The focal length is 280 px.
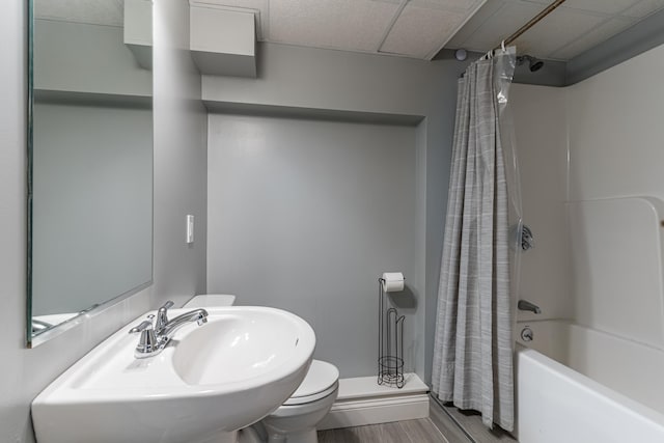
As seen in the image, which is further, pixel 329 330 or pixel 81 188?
pixel 329 330

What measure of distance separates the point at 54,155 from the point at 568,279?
8.88 ft

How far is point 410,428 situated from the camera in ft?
5.41

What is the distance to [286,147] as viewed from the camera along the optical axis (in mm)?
1861

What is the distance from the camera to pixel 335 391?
4.48 ft

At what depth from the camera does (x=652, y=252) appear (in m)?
1.54

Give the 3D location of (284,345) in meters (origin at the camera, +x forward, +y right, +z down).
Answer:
(0.91, -0.15, 0.40)

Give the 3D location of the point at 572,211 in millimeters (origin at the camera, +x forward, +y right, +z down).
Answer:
(1986, 1708, -74)

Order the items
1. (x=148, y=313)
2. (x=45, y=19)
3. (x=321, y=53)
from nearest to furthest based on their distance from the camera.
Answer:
(x=45, y=19)
(x=148, y=313)
(x=321, y=53)

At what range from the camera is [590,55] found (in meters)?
1.88

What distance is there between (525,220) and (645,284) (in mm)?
673

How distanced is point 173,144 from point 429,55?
1601 mm

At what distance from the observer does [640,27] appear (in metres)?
1.62

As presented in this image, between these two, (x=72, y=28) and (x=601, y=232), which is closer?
(x=72, y=28)

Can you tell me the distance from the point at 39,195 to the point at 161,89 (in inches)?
28.4

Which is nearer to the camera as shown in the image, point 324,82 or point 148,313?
point 148,313

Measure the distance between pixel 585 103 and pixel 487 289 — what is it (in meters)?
1.58

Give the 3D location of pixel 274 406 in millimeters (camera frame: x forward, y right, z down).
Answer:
(613, -126, 405)

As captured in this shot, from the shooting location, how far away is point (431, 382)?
1818mm

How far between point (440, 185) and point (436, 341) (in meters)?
0.99

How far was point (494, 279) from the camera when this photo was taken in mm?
1441

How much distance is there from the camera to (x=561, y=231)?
2016 mm

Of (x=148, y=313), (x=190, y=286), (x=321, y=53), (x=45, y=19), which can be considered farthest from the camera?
(x=321, y=53)
